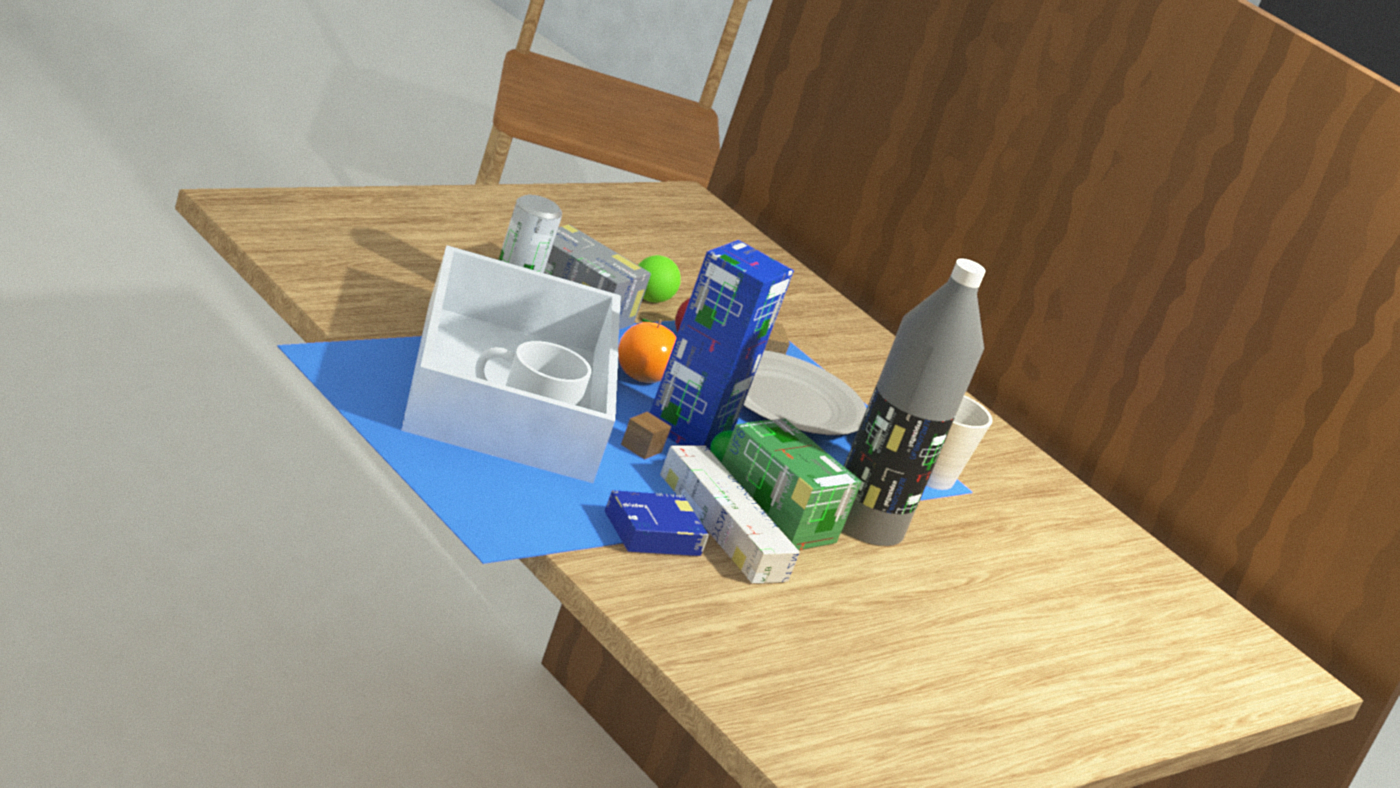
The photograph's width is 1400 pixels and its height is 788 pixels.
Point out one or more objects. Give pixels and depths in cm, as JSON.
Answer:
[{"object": "bottle", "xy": [914, 407], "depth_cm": 235.1}]

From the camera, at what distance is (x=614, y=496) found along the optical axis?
89.95 inches

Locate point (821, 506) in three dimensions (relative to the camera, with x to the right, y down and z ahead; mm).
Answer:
(123, 114, 2343)

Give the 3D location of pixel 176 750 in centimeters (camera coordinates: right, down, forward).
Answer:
(-70.4, 47.9, 311.7)

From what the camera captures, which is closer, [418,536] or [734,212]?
[734,212]

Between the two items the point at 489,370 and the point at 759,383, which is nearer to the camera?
the point at 489,370

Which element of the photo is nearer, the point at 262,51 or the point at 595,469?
the point at 595,469

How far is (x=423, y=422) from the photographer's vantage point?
2.312 metres

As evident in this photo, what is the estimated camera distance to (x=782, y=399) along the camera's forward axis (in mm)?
2649

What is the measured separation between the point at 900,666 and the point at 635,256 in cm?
83.6

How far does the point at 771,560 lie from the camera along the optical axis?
2.267 meters

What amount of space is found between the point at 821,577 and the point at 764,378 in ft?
1.345

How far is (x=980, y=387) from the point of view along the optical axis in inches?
113.39

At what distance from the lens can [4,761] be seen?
117.69 inches

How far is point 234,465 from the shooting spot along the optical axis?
379.3cm

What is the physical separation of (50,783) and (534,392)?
1046mm

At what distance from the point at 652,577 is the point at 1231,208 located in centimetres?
83.0

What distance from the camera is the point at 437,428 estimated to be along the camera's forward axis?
2.315m
